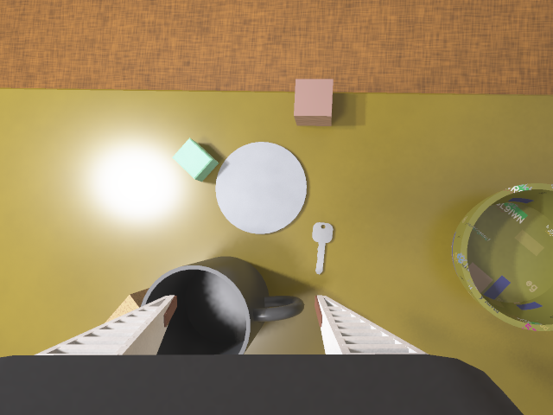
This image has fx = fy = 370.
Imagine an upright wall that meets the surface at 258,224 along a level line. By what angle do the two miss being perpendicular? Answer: 0°
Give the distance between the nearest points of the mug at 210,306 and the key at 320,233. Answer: 3.4 cm
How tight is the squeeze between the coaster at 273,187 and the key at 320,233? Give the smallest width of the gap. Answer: 1.8 cm
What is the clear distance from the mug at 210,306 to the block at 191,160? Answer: 7.6 cm
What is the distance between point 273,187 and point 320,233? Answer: 6.3 cm
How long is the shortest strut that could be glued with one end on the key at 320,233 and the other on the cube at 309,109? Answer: 9.2 cm
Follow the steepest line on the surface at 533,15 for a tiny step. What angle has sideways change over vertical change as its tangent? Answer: 90°
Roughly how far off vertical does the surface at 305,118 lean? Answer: 2°
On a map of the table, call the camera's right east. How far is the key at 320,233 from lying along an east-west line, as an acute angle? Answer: 84°
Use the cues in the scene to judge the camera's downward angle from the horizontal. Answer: 81°
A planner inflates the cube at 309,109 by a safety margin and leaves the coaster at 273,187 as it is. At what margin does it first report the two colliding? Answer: 2.5 cm
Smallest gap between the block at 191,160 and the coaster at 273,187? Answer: 0.5 cm
